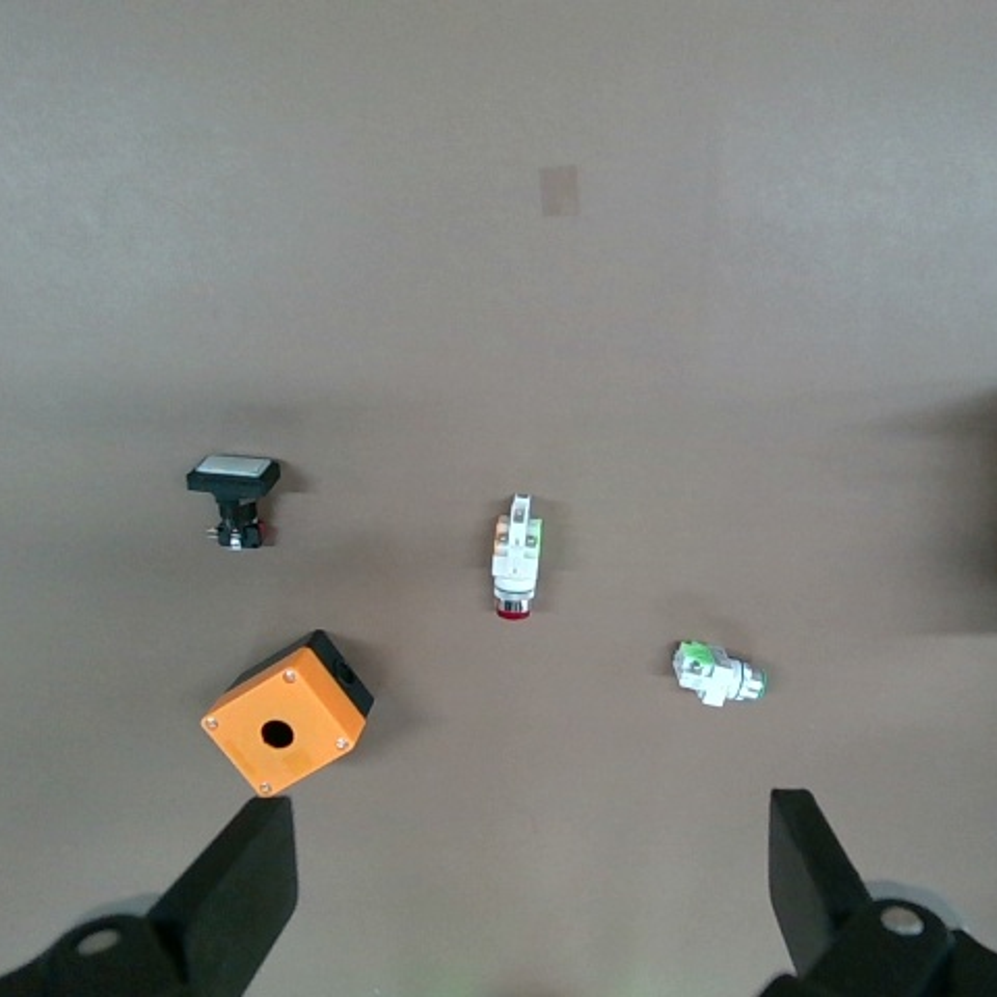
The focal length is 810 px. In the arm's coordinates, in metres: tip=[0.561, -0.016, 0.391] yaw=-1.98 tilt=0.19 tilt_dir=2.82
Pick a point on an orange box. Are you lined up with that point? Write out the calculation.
Orange box: at (287, 715)
Going straight down, the gripper lands at: (562, 438)
Error right in the image ≈ -0.186 m
Error up in the image ≈ -0.168 m
Image right, in the arm's axes = (cos(yaw), sin(yaw)) = (cos(-1.98), sin(-1.98)) = (-0.398, -0.917)
Image up, in the arm's axes = (-sin(yaw), cos(yaw)) = (0.917, -0.398)
Move = error right × image right + error up × image up = -0.186 × (-0.398, -0.917) + (-0.168) × (0.917, -0.398) = (-0.080, 0.237) m
Goal = tip + move = (0.561, -0.016) + (-0.080, 0.237) = (0.481, 0.221) m
Length of the move = √((-0.080)² + 0.237²) = 0.250 m
Lined up (within 0.02 m)? 0.250 ≥ 0.02, so no
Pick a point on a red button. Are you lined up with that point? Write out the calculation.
Red button: at (514, 561)
Going straight down, the gripper lands at: (562, 438)
Error right in the image ≈ -0.034 m
Error up in the image ≈ -0.075 m
Image right, in the arm's axes = (cos(yaw), sin(yaw)) = (cos(-1.98), sin(-1.98)) = (-0.398, -0.917)
Image up, in the arm's axes = (-sin(yaw), cos(yaw)) = (0.917, -0.398)
Move = error right × image right + error up × image up = -0.034 × (-0.398, -0.917) + (-0.075) × (0.917, -0.398) = (-0.055, 0.061) m
Goal = tip + move = (0.561, -0.016) + (-0.055, 0.061) = (0.506, 0.045) m
Length of the move = √((-0.055)² + 0.061²) = 0.082 m
Lined up (within 0.02 m)? 0.082 ≥ 0.02, so no
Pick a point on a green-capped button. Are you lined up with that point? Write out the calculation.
Green-capped button: at (717, 671)
Going straight down, the gripper lands at: (562, 438)
Error right in the image ≈ 0.103 m
Error up in the image ≈ -0.160 m
Image right, in the arm's axes = (cos(yaw), sin(yaw)) = (cos(-1.98), sin(-1.98)) = (-0.398, -0.917)
Image up, in the arm's axes = (-sin(yaw), cos(yaw)) = (0.917, -0.398)
Move = error right × image right + error up × image up = 0.103 × (-0.398, -0.917) + (-0.160) × (0.917, -0.398) = (-0.188, -0.031) m
Goal = tip + move = (0.561, -0.016) + (-0.188, -0.031) = (0.373, -0.047) m
Length of the move = √((-0.188)² + (-0.031)²) = 0.191 m
Lined up (within 0.02 m)? 0.191 ≥ 0.02, so no
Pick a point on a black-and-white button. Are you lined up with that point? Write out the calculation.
Black-and-white button: at (235, 501)
Going straight down, the gripper lands at: (562, 438)
Error right in the image ≈ -0.217 m
Error up in the image ≈ -0.032 m
Image right, in the arm's axes = (cos(yaw), sin(yaw)) = (cos(-1.98), sin(-1.98)) = (-0.398, -0.917)
Image up, in the arm's axes = (-sin(yaw), cos(yaw)) = (0.917, -0.398)
Move = error right × image right + error up × image up = -0.217 × (-0.398, -0.917) + (-0.032) × (0.917, -0.398) = (0.057, 0.212) m
Goal = tip + move = (0.561, -0.016) + (0.057, 0.212) = (0.618, 0.196) m
Length of the move = √(0.057² + 0.212²) = 0.220 m
Lined up (within 0.02 m)? 0.220 ≥ 0.02, so no
